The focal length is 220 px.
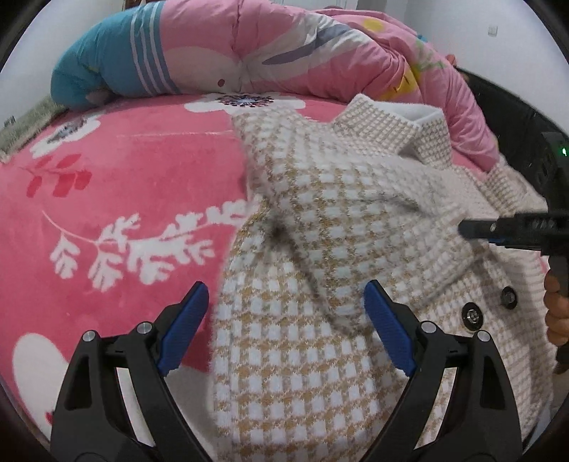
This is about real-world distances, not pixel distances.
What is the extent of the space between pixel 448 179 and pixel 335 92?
0.362 meters

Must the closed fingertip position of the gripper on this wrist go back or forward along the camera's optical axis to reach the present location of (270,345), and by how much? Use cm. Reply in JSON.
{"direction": "back", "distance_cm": 2.5}

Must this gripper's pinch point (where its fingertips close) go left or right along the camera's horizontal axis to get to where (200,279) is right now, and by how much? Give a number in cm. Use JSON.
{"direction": "left", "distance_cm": 5.5}

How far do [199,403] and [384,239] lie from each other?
14.8 cm

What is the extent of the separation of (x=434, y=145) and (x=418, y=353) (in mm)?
384

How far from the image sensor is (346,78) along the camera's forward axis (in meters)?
0.431

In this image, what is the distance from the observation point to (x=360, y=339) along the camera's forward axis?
0.375ft

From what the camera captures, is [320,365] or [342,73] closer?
[320,365]

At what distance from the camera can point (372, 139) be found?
309 millimetres

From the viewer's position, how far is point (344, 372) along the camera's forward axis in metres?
0.100

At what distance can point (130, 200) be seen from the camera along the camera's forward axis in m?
0.170

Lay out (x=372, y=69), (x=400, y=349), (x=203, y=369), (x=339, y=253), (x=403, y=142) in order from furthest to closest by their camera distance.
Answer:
(x=372, y=69)
(x=403, y=142)
(x=339, y=253)
(x=203, y=369)
(x=400, y=349)

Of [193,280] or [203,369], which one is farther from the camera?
[193,280]

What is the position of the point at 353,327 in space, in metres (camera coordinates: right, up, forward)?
(0.040, -0.057, 0.118)

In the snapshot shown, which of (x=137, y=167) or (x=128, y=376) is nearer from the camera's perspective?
(x=128, y=376)

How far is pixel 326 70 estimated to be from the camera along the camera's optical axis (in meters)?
0.427

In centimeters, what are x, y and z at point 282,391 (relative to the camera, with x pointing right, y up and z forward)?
(-0.2, -8.1, 8.9)

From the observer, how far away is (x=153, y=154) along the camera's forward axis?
22.5 centimetres

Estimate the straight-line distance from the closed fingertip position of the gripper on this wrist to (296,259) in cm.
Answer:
2.0

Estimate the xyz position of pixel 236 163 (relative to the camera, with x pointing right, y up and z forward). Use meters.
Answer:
(-0.054, 0.074, 0.227)

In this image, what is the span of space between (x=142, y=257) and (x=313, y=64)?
54.5 cm

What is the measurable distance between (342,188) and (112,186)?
22.7cm

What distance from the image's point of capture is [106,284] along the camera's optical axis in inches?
4.34

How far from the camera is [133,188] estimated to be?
0.182 m

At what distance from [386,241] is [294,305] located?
0.239 feet

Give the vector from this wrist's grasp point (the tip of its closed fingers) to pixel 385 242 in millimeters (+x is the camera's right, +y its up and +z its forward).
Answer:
(65, 28, 4)

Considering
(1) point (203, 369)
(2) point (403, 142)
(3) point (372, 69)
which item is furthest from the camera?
(3) point (372, 69)
